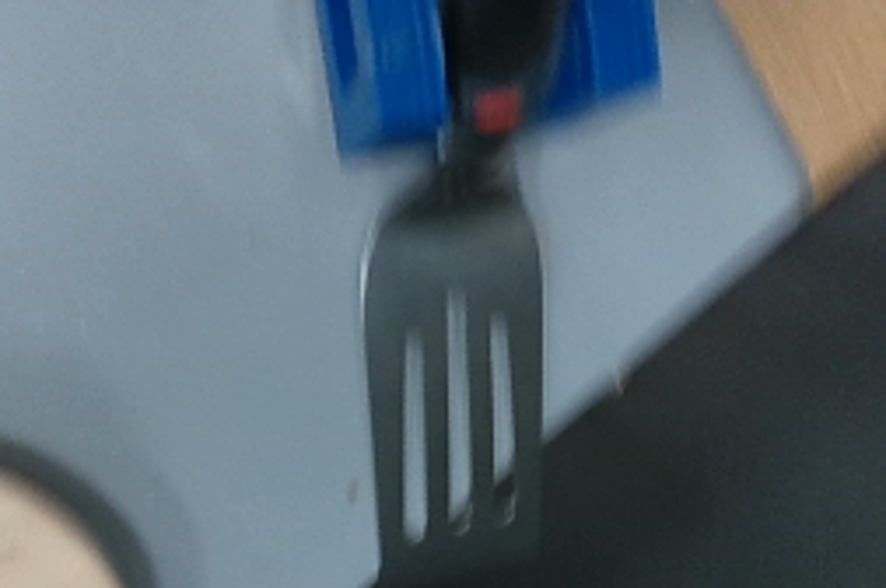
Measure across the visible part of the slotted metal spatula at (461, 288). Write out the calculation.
Real span ≈ 4.1 cm
Edges: (365, 284), (540, 293)
Apparent span = √((540 - 365)² + (293 - 284)²) = 175 px
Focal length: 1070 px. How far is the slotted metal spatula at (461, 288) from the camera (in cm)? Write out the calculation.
Depth = focal length × real span / apparent span = 1070 × 4.1 / 175 = 25.1 cm
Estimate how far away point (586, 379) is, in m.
0.258
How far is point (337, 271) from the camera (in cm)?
23.0
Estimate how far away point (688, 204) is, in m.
0.247
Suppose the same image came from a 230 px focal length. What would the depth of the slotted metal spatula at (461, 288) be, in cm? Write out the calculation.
Depth = focal length × real span / apparent span = 230 × 4.1 / 175 = 5.4 cm
